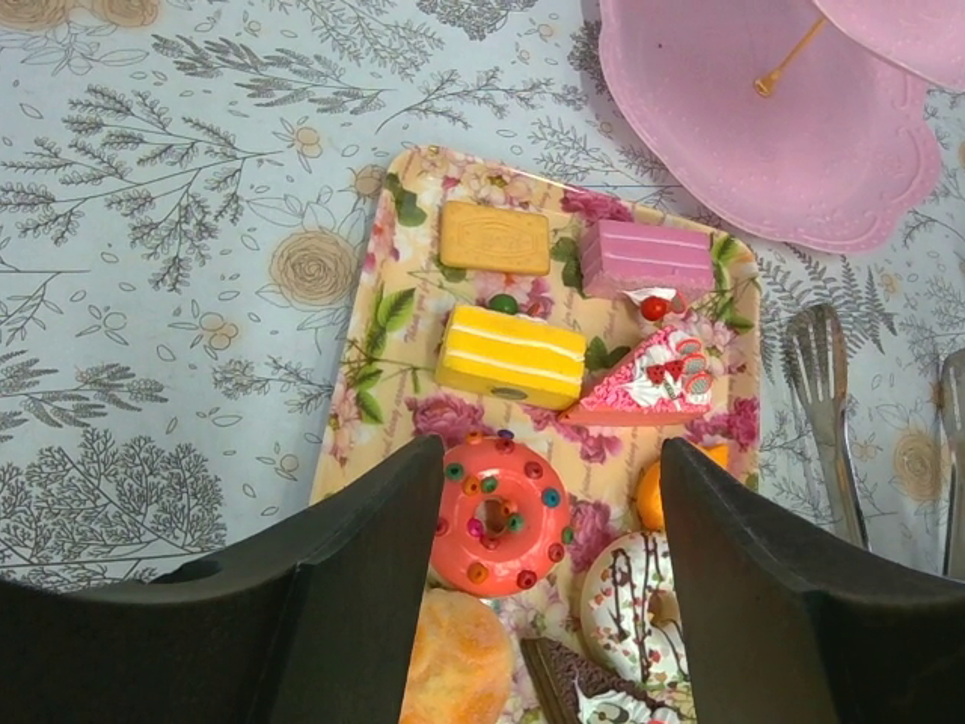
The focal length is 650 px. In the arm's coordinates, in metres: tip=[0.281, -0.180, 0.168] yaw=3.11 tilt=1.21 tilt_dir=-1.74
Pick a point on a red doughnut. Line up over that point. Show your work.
Red doughnut: pixel (517, 501)
Spot straight below the gripper: (438, 513)
Offset right in the image ≈ 0.027 m
Offset up in the image ≈ 0.003 m
Image right, in the arm's axes = (cos(yaw), sin(yaw)) = (cos(3.11), sin(3.11)) = (-1.000, 0.032)
Image up, in the arm's axes = (-sin(yaw), cos(yaw)) = (-0.032, -1.000)
Move = offset right × image right + offset up × image up = 0.027 × (-1.000, 0.032) + 0.003 × (-0.032, -1.000) = (-0.027, -0.002) m
Target = tip + move = (0.281, -0.180) + (-0.027, -0.002) = (0.254, -0.182) m
Length of the move = √((-0.027)² + (-0.002)²) = 0.027 m
Lined up before the move (within 0.02 m)? 0.027 ≥ 0.02, so no
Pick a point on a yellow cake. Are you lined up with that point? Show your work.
Yellow cake: pixel (513, 358)
Spot straight below the gripper: (438, 513)
Offset right in the image ≈ 0.025 m
Offset up in the image ≈ 0.066 m
Image right, in the arm's axes = (cos(yaw), sin(yaw)) = (cos(3.11), sin(3.11)) = (-1.000, 0.032)
Image up, in the arm's axes = (-sin(yaw), cos(yaw)) = (-0.032, -1.000)
Move = offset right × image right + offset up × image up = 0.025 × (-1.000, 0.032) + 0.066 × (-0.032, -1.000) = (-0.027, -0.065) m
Target = tip + move = (0.281, -0.180) + (-0.027, -0.065) = (0.254, -0.245) m
Length of the move = √((-0.027)² + (-0.065)²) = 0.070 m
Lined up (within 0.02 m)? 0.070 ≥ 0.02, so no
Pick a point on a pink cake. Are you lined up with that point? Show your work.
Pink cake: pixel (637, 257)
Spot straight below the gripper: (438, 513)
Offset right in the image ≈ 0.088 m
Offset up in the image ≈ 0.128 m
Image right, in the arm's axes = (cos(yaw), sin(yaw)) = (cos(3.11), sin(3.11)) = (-1.000, 0.032)
Image up, in the arm's axes = (-sin(yaw), cos(yaw)) = (-0.032, -1.000)
Move = offset right × image right + offset up × image up = 0.088 × (-1.000, 0.032) + 0.128 × (-0.032, -1.000) = (-0.092, -0.125) m
Target = tip + move = (0.281, -0.180) + (-0.092, -0.125) = (0.189, -0.305) m
Length of the move = √((-0.092)² + (-0.125)²) = 0.155 m
Lined up (within 0.02 m)? 0.155 ≥ 0.02, so no
